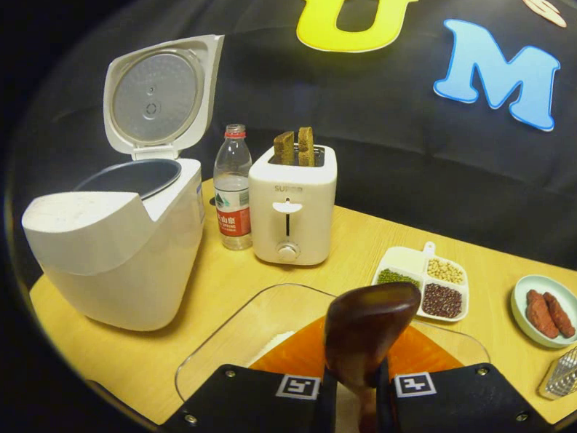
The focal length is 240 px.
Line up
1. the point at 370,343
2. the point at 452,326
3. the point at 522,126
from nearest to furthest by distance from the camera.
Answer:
the point at 370,343
the point at 452,326
the point at 522,126

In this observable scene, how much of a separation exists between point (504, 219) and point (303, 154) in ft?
1.753

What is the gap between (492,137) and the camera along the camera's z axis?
359 millimetres

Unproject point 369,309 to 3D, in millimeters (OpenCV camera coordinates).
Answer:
(23, 33, 64)

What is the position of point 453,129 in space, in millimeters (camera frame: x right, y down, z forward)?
(358, -231, 403)

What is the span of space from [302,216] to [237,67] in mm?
617

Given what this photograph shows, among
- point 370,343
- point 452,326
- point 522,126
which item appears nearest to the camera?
point 370,343

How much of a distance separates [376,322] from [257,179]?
26.4 centimetres

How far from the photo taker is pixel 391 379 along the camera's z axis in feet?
0.208

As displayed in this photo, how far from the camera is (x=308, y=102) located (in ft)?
1.770

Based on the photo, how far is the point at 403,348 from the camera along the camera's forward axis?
0.085m

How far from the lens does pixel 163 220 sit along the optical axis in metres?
0.234

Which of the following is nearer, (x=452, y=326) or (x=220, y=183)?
(x=452, y=326)

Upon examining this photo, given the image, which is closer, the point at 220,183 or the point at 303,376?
the point at 303,376

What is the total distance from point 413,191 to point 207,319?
53.0 cm

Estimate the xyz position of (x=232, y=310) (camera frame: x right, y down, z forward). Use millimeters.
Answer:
(-82, 138, 288)

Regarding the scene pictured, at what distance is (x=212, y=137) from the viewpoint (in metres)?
0.717

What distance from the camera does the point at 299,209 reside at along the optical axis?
0.295m

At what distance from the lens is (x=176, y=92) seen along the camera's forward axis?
0.310 meters

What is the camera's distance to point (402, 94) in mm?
426

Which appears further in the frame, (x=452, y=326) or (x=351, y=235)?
(x=351, y=235)

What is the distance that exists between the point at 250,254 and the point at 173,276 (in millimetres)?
161

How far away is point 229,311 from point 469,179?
1.895 feet
